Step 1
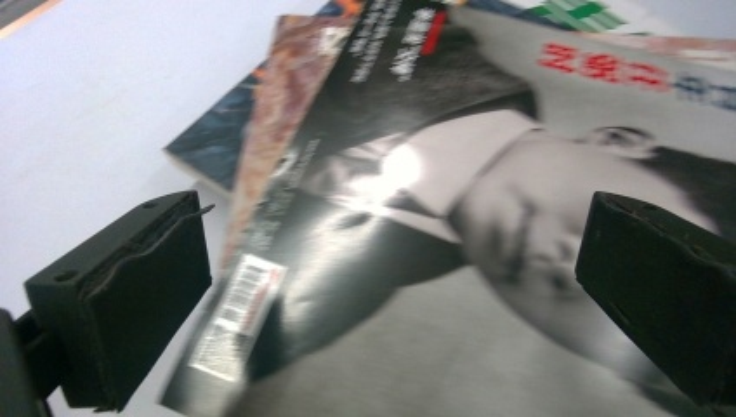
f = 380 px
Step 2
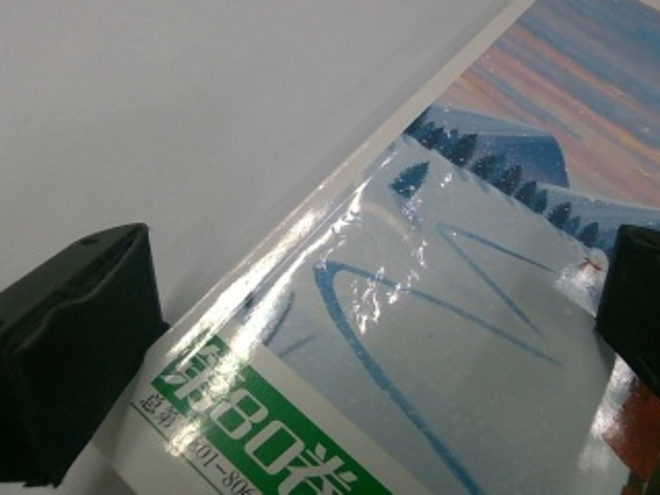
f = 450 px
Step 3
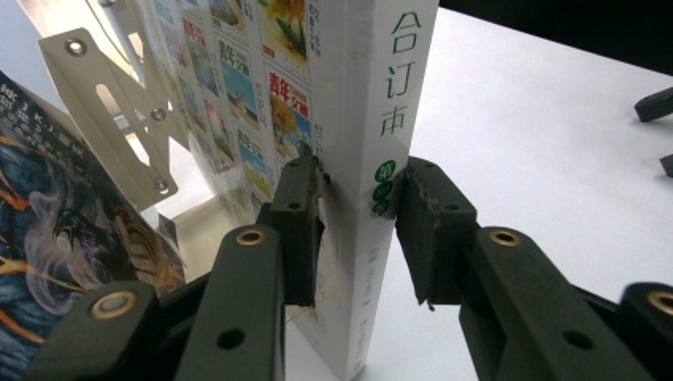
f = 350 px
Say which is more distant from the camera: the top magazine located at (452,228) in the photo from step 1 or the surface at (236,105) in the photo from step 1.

the surface at (236,105) in the photo from step 1

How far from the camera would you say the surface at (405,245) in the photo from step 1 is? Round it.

14 cm

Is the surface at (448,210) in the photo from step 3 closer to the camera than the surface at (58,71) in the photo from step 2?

yes

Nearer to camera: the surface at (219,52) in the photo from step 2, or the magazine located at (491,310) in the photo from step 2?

the magazine located at (491,310) in the photo from step 2

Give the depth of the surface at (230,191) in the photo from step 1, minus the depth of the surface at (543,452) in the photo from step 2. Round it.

6 cm

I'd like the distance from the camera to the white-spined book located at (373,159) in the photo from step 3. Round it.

9 cm

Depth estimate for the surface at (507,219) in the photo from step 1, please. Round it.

15 cm

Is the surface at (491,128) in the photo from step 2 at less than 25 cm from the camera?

yes

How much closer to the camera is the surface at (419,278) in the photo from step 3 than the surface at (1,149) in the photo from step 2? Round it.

3 cm

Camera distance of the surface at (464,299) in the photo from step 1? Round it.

13 cm

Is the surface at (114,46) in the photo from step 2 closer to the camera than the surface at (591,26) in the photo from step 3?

yes

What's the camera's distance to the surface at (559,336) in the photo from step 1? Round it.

13 cm

